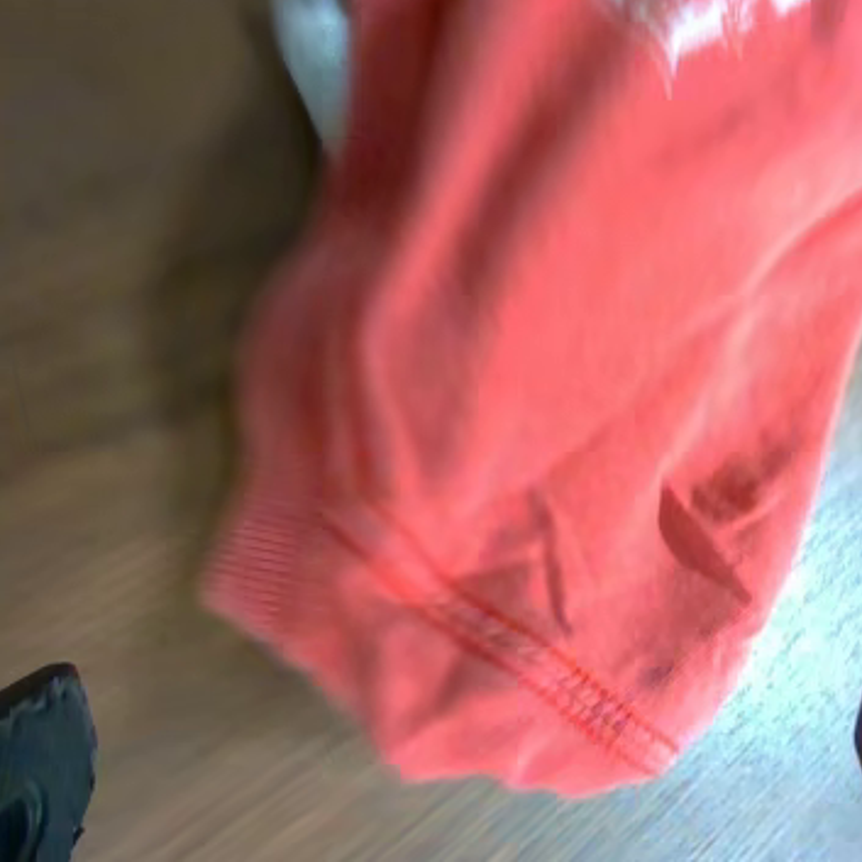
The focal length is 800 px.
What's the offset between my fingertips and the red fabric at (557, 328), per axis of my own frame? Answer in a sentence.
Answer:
The TCP reaches the red fabric at (557, 328) after a tool-frame translation of 0.015 m right, 0.023 m up and 0.070 m forward.
